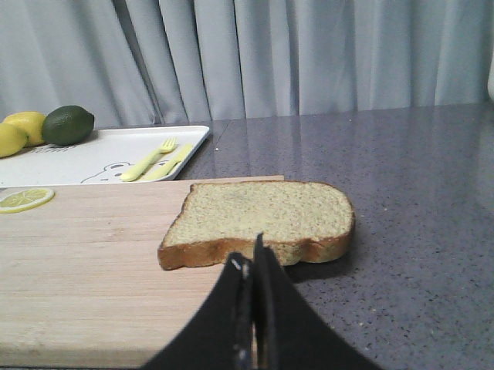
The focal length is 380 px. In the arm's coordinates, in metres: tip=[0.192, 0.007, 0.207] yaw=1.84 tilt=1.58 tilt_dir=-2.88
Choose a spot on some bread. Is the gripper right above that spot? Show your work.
Bread: at (306, 219)
Going straight down, the gripper lands: below the image
Offset right in the image ≈ 0.036 m
Offset up in the image ≈ 0.159 m
Image right, in the arm's axes = (cos(yaw), sin(yaw)) = (cos(1.84), sin(1.84)) = (-0.266, 0.964)
Image up, in the arm's axes = (-sin(yaw), cos(yaw)) = (-0.964, -0.266)
Move = offset right · image right + offset up · image up = 0.036 · (-0.266, 0.964) + 0.159 · (-0.964, -0.266) = (-0.163, -0.008) m
Goal = tip + move = (0.192, 0.007) + (-0.163, -0.008) = (0.029, -0.001) m
Distance to move = √((-0.163)² + (-0.008)²) = 0.163 m
Lined up (within 0.02 m)? 0.163 ≥ 0.02, so no
